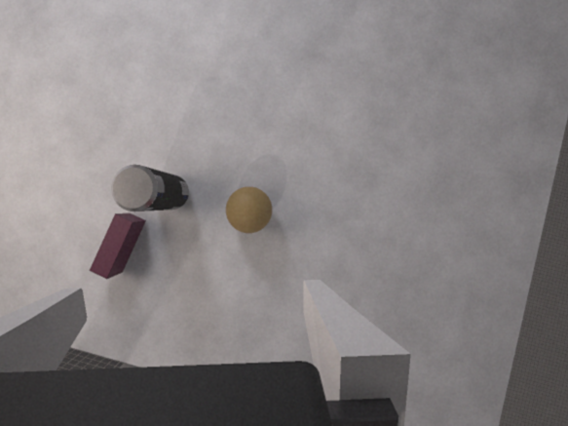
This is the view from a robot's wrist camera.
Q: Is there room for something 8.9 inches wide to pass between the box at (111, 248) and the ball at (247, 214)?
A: No.
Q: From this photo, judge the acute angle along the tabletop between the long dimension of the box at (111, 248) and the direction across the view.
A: 66°.
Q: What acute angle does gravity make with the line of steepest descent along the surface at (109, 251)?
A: 90°.
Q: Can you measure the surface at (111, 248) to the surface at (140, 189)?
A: 5.5 inches.
